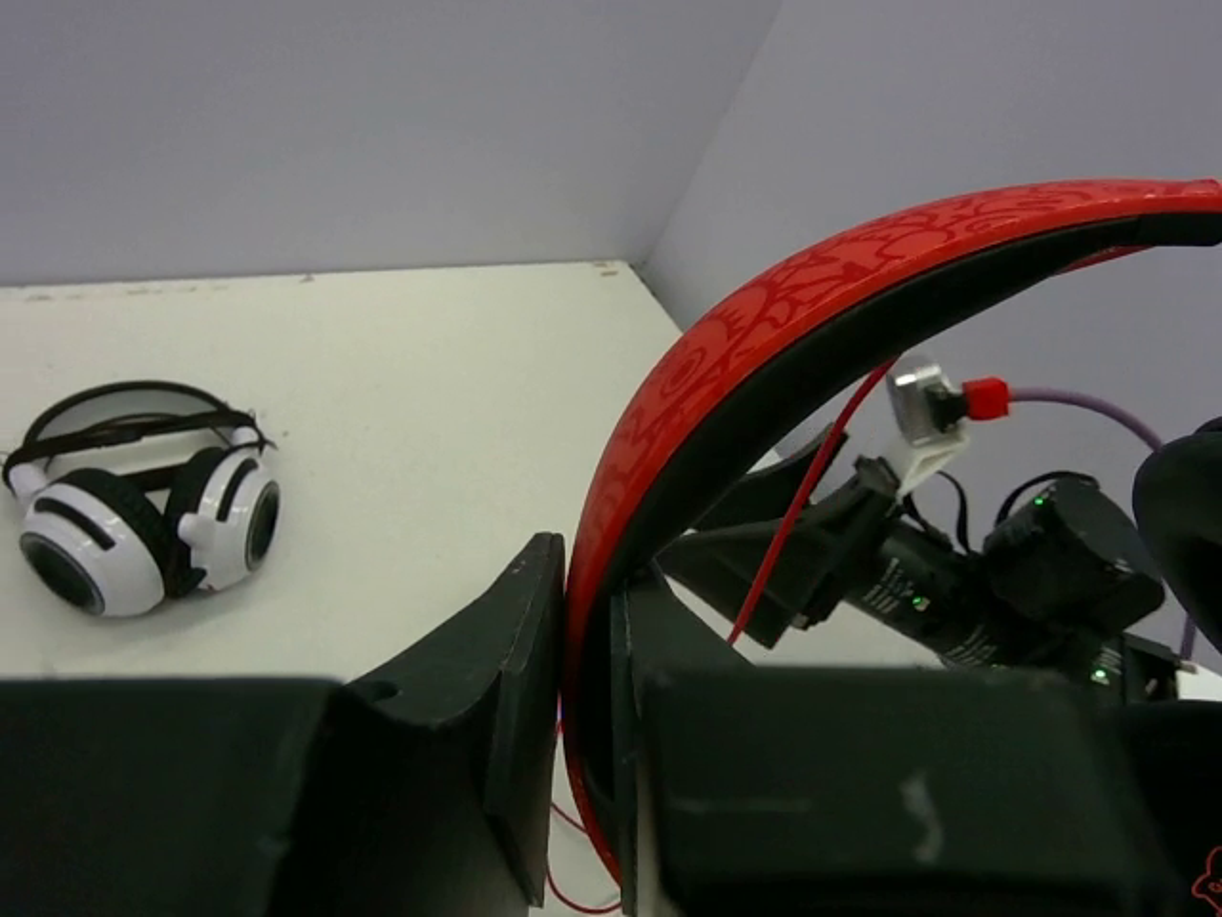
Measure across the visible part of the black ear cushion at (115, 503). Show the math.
Actual span ≈ 7.6 cm
Edge pixels: (80, 470), (170, 555)
Span in the image = √((170 - 80)² + (555 - 470)²) = 124 px
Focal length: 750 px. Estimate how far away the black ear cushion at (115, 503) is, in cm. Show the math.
Depth = focal length × actual span / span in the image = 750 × 7.6 / 124 = 46.0 cm
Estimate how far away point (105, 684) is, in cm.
3.5
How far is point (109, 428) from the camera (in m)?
0.52
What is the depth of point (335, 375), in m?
0.71
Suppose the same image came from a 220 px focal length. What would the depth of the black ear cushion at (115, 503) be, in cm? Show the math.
Depth = focal length × actual span / span in the image = 220 × 7.6 / 124 = 13.5 cm
